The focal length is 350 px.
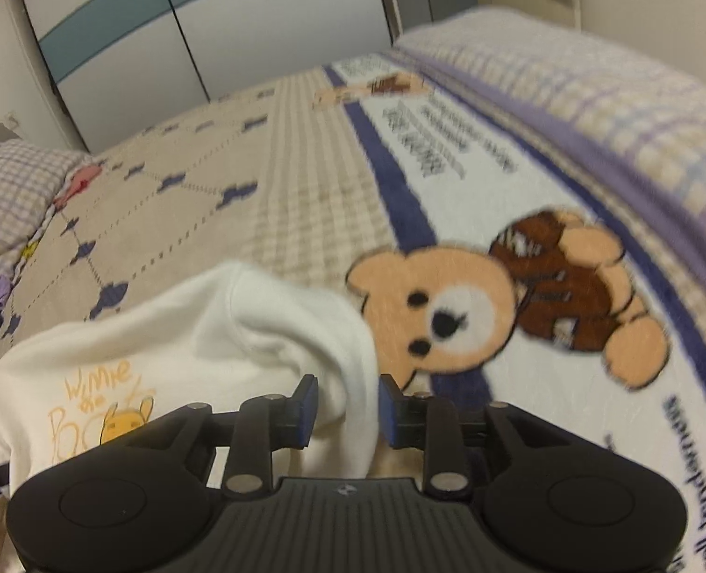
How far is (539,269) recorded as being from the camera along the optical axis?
0.753 ft

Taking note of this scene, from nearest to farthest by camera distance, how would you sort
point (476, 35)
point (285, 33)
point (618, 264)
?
point (618, 264), point (476, 35), point (285, 33)

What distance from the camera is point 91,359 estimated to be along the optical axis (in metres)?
0.189

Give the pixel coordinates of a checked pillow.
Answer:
(15, 192)

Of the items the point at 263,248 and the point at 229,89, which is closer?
the point at 263,248

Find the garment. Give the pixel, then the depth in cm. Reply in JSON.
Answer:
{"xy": [173, 345], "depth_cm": 19.3}

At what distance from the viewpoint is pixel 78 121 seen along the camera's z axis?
1230 mm

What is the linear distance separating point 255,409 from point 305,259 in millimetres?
224

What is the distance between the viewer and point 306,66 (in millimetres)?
1308

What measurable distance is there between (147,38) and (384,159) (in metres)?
1.520

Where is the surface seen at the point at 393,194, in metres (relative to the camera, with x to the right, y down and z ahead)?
(0.041, -0.093, 0.342)

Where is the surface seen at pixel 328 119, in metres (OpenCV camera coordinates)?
(-0.041, -0.291, 0.556)

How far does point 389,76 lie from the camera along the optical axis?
677 millimetres

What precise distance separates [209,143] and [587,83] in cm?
67.9

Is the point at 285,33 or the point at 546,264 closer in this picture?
the point at 546,264

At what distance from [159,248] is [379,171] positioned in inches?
11.28

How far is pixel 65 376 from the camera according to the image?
0.607 ft

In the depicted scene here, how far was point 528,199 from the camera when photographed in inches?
11.44

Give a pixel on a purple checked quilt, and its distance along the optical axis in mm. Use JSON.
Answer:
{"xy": [608, 99], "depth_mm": 282}

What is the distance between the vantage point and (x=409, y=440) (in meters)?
0.090
